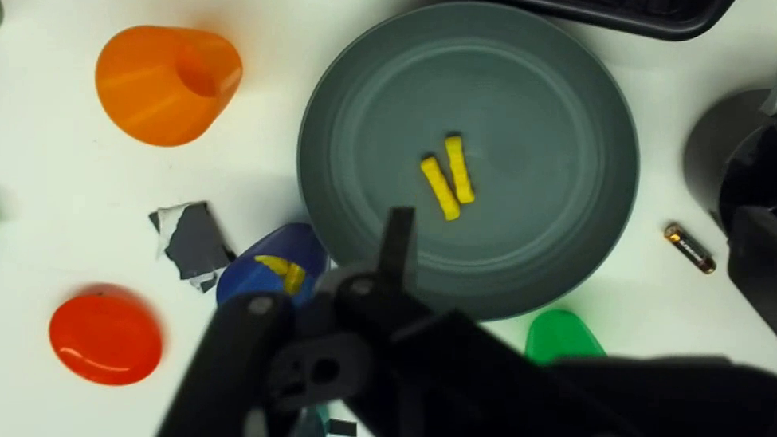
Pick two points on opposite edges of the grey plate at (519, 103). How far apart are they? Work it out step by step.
Real size ~ 24.6 cm
Edges: (317, 85), (625, 224)
Size in pixels = sqrt((625 - 317)**2 + (224 - 85)**2) = 338 px
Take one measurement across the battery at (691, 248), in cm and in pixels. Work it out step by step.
Real size ~ 5.3 cm
Edges: (666, 225), (714, 270)
Size in pixels = sqrt((714 - 666)**2 + (270 - 225)**2) = 66 px
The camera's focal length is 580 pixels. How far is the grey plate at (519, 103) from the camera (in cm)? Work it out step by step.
Depth = focal length * real size / size in pixels = 580 * 24.6 / 338 = 42.2 cm
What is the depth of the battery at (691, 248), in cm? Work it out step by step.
Depth = focal length * real size / size in pixels = 580 * 5.3 / 66 = 46.6 cm
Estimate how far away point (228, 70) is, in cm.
41.3
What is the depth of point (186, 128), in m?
0.398
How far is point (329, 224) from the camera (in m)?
0.450
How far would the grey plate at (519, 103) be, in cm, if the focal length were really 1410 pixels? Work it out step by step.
Depth = focal length * real size / size in pixels = 1410 * 24.6 / 338 = 102.6 cm
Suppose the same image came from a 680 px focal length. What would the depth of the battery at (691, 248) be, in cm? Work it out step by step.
Depth = focal length * real size / size in pixels = 680 * 5.3 / 66 = 54.6 cm
